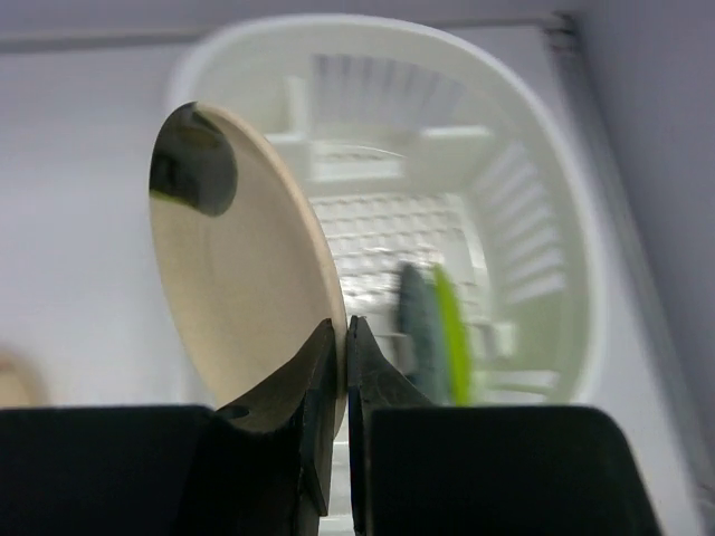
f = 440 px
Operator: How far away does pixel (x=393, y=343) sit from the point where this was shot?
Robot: I'd estimate 464 millimeters.
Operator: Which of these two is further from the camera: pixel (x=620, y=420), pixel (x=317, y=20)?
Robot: Pixel (x=620, y=420) is the farther one.
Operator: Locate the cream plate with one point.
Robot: (x=240, y=290)
